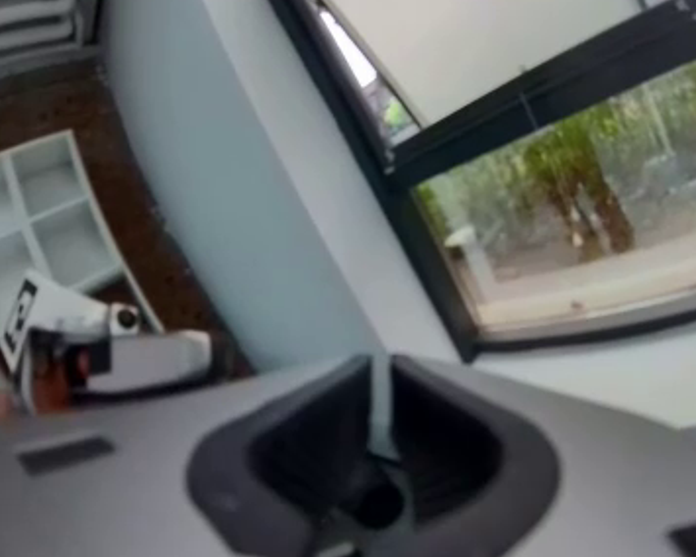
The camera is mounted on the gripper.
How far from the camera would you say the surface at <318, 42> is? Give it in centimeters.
~67.5 cm.
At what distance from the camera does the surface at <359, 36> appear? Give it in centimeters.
~77.6 cm.
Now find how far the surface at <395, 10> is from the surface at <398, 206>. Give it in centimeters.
~63.6 cm.
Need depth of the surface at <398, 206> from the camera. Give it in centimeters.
~84.0 cm.
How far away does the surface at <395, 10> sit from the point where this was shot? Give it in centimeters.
~67.2 cm.
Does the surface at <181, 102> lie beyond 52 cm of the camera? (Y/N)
Y.
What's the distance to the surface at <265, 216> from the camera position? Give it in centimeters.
~78.2 cm.
